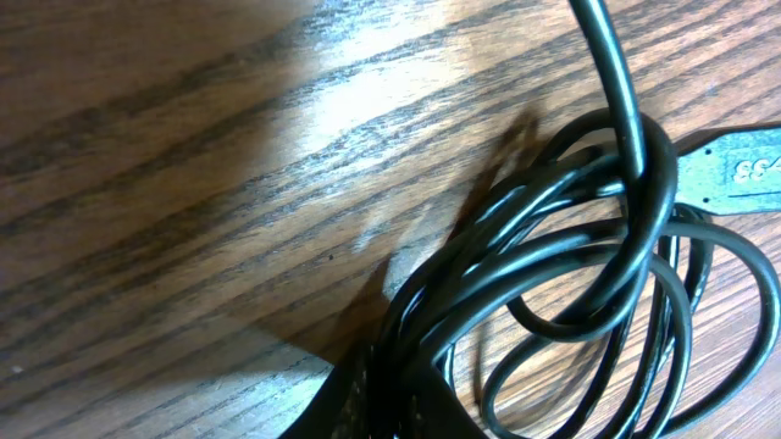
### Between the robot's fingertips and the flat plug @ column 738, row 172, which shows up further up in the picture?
The flat plug @ column 738, row 172.

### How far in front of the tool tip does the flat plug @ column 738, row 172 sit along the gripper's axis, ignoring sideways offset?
3.0 centimeters.

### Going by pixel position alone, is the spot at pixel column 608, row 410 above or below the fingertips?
Below.

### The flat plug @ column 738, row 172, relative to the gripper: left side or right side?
Right.

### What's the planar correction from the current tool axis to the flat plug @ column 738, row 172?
9.4 centimeters to the right, then 3.7 centimeters up.

